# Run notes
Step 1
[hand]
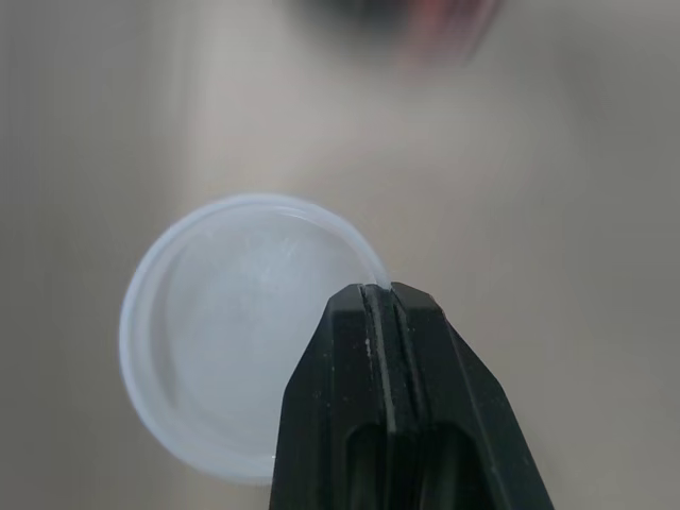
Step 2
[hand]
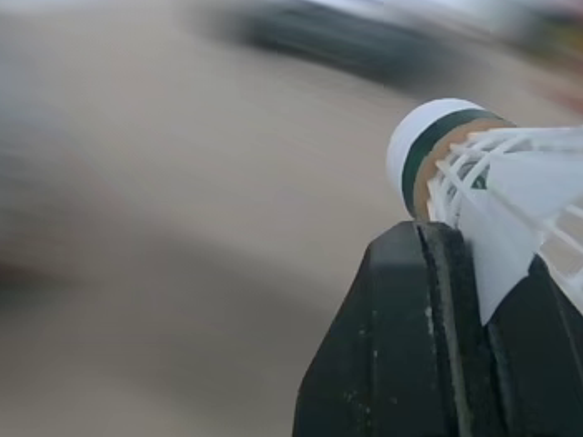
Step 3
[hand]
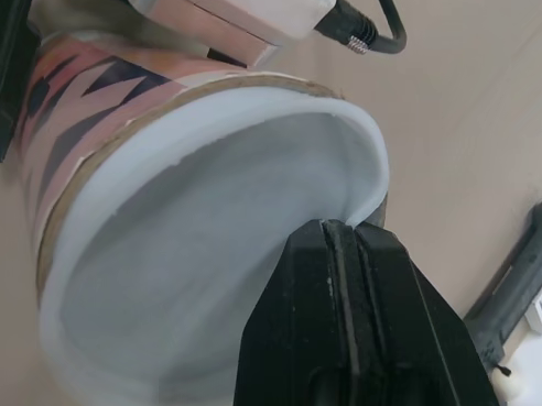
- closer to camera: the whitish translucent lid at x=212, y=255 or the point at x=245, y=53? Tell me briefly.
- The whitish translucent lid at x=212, y=255, I think.
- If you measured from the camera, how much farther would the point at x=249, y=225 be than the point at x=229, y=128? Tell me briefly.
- It's 2.9cm deeper.
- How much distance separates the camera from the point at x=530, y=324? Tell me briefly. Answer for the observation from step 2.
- Depth: 6.4cm.
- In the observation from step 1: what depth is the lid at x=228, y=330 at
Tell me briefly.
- It's roughly 10.2cm from the lens.
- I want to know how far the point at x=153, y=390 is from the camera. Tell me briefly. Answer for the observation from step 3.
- About 9.2cm from the camera.
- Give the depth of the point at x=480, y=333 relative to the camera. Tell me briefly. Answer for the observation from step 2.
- Around 6.5cm.
